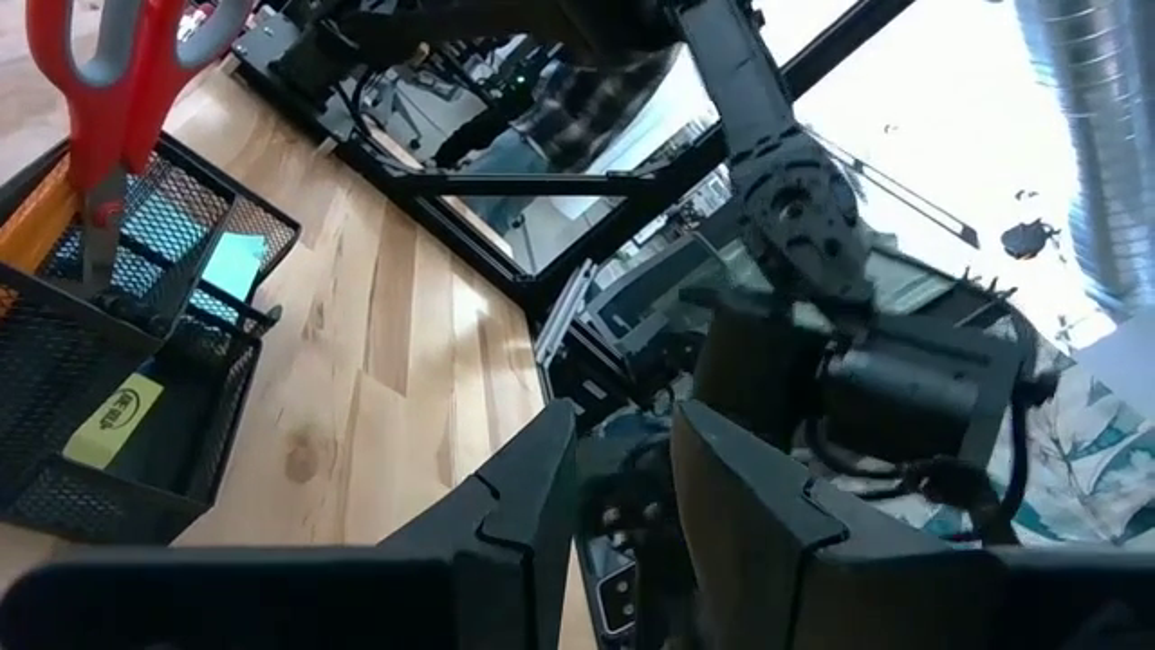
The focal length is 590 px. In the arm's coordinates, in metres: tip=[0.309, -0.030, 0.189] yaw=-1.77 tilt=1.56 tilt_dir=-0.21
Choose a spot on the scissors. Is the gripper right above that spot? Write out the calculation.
Scissors: pixel (121, 89)
Spot straight below the gripper: below the image
Offset right in the image ≈ -0.154 m
Offset up in the image ≈ 0.106 m
Image right, in the arm's axes = (cos(yaw), sin(yaw)) = (cos(-1.77), sin(-1.77)) = (-0.198, -0.980)
Image up, in the arm's axes = (-sin(yaw), cos(yaw)) = (0.980, -0.198)
Move = offset right × image right + offset up × image up = -0.154 × (-0.198, -0.980) + 0.106 × (0.980, -0.198) = (0.134, 0.130) m
Goal = tip + move = (0.309, -0.030) + (0.134, 0.130) = (0.443, 0.100) m
Length of the move = √(0.134² + 0.130²) = 0.187 m
Lined up (within 0.02 m)? 0.187 ≥ 0.02, so no
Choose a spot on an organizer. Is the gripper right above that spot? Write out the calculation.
Organizer: pixel (177, 208)
Spot straight below the gripper: below the image
Offset right in the image ≈ -0.135 m
Offset up in the image ≈ 0.149 m
Image right, in the arm's axes = (cos(yaw), sin(yaw)) = (cos(-1.77), sin(-1.77)) = (-0.198, -0.980)
Image up, in the arm's axes = (-sin(yaw), cos(yaw)) = (0.980, -0.198)
Move = offset right × image right + offset up × image up = -0.135 × (-0.198, -0.980) + 0.149 × (0.980, -0.198) = (0.173, 0.103) m
Goal = tip + move = (0.309, -0.030) + (0.173, 0.103) = (0.482, 0.073) m
Length of the move = √(0.173² + 0.103²) = 0.201 m
Lined up (within 0.02 m)? 0.201 ≥ 0.02, so no
